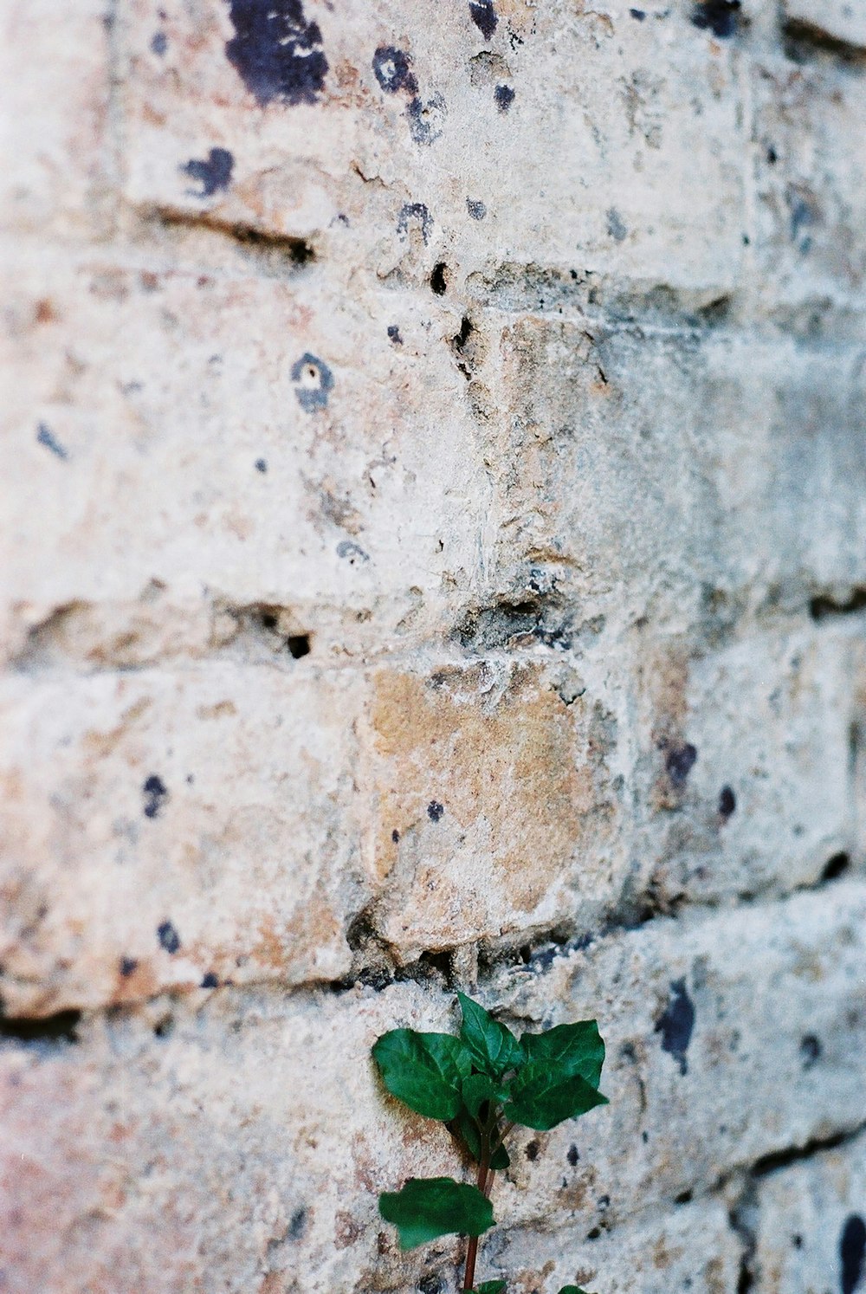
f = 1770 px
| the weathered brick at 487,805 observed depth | 442 mm |
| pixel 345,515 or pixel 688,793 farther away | Pixel 688,793 |
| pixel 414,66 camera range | 426 mm |
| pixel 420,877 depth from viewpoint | 431 mm |
